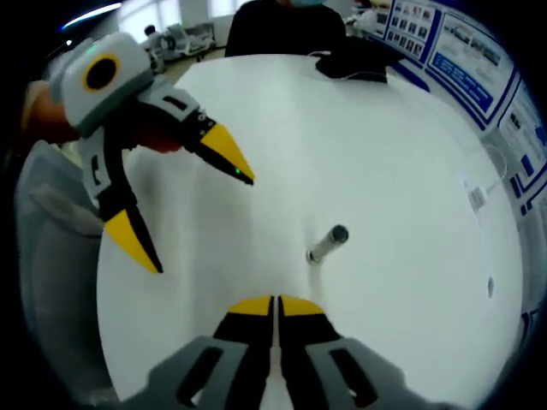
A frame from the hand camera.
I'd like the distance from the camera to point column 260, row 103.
around 249 millimeters
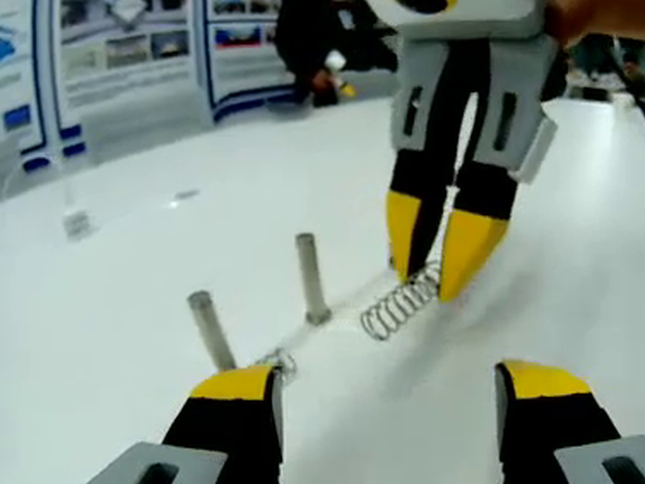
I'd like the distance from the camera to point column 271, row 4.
around 2172 millimeters
